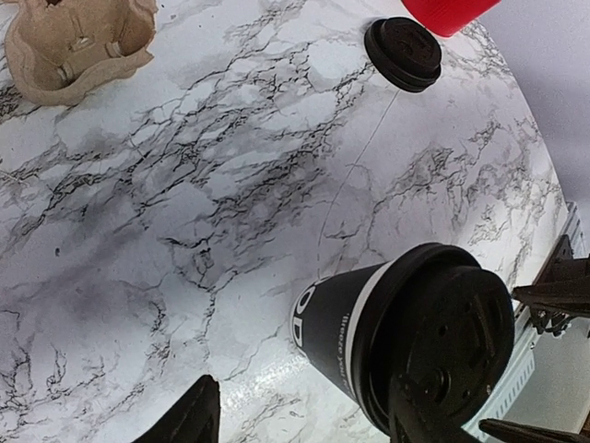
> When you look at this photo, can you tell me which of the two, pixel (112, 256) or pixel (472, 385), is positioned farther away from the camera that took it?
In this photo, of pixel (112, 256) and pixel (472, 385), the more distant one is pixel (112, 256).
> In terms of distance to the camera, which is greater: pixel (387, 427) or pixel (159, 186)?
In this photo, of pixel (387, 427) and pixel (159, 186), the more distant one is pixel (159, 186).
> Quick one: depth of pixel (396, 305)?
In camera coordinates, pixel (396, 305) has a depth of 10.3 cm.
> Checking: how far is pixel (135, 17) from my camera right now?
By my estimate, pixel (135, 17) is 15.3 cm from the camera.
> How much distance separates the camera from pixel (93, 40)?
In this image, the depth of pixel (93, 40) is roughly 17.1 cm.
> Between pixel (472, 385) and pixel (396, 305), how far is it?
The distance separating pixel (396, 305) and pixel (472, 385) is roughly 5.6 cm.
